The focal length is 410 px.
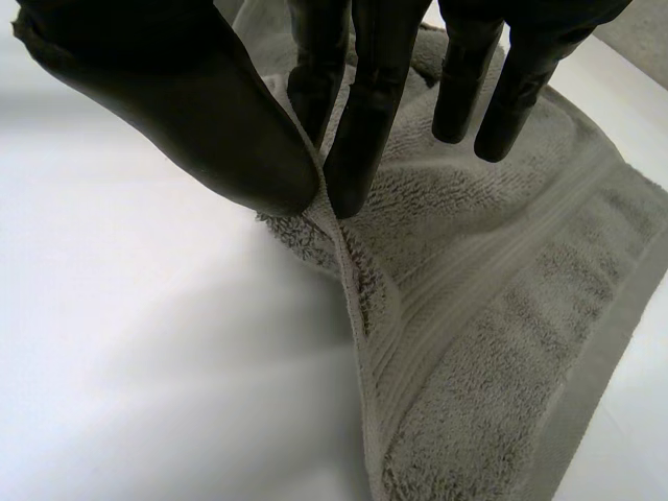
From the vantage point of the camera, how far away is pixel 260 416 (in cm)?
21.3

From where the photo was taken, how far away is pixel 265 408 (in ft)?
0.71

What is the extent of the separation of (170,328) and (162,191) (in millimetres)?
98

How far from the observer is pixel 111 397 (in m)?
0.21

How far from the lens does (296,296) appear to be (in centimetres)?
25.0

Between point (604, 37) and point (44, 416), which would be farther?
point (604, 37)

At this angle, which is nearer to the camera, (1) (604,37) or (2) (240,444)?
(2) (240,444)

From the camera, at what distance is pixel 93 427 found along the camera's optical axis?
201mm

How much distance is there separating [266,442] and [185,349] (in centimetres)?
6.6

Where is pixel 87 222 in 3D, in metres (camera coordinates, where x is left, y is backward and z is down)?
(0.152, -0.256, -0.015)

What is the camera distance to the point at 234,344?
23.0cm

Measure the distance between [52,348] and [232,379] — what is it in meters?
0.10

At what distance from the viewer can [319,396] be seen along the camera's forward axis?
0.730ft

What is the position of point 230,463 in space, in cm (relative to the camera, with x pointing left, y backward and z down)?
(4.9, -20.1, 10.7)

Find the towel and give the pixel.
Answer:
(470, 346)

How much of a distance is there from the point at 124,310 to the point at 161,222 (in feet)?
0.20

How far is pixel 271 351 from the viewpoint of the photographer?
0.760 ft
